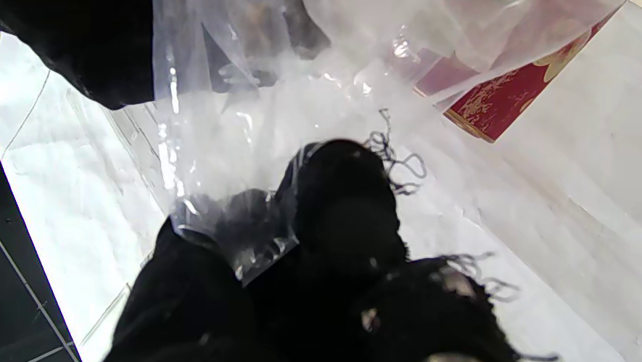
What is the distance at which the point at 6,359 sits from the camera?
5.486 ft

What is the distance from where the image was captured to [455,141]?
44.4cm

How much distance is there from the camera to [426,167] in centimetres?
45.7

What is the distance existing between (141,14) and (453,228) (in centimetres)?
38.4

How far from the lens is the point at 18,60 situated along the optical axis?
2.718ft

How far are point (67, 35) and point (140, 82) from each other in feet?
0.096

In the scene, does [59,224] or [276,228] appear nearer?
[276,228]

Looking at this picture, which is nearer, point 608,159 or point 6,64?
point 608,159

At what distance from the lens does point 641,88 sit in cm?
38.0

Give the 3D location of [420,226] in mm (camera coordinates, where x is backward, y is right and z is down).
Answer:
(-459, 112, 51)

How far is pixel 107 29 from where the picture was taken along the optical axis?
0.140 metres

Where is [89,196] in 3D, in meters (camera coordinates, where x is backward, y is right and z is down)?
(-0.712, -0.432, 0.029)

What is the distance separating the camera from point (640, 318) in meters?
0.373

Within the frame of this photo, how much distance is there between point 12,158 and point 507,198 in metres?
0.972

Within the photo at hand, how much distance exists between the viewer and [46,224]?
2.495ft

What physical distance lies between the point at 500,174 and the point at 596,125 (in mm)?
95

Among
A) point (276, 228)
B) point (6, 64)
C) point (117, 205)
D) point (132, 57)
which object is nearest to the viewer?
point (276, 228)

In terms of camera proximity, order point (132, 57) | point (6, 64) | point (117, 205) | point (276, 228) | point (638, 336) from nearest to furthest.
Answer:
1. point (276, 228)
2. point (132, 57)
3. point (638, 336)
4. point (117, 205)
5. point (6, 64)

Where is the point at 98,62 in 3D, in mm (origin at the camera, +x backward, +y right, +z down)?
(-141, -82, -44)

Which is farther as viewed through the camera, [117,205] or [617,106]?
[117,205]

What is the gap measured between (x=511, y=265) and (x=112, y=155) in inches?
25.49

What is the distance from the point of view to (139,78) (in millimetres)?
143

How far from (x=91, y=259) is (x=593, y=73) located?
0.784 m
